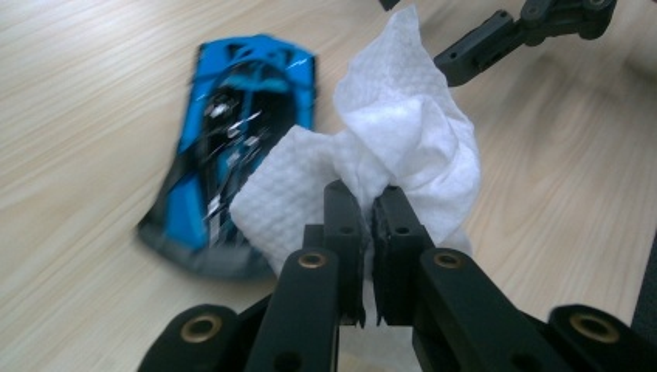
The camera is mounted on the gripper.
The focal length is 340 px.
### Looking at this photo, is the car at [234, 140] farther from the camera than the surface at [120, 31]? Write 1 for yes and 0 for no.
0

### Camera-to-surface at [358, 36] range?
Roughly 24.1 cm from the viewpoint.

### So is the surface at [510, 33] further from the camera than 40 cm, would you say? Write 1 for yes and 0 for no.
0

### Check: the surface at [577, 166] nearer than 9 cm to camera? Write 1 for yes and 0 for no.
0

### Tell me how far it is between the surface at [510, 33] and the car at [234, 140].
I get 16.6 cm.

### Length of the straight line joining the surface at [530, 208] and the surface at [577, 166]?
Roughly 5.2 cm in a straight line.

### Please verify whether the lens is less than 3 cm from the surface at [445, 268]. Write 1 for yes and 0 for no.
0

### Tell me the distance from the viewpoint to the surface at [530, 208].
I'd estimate 19.2 cm.

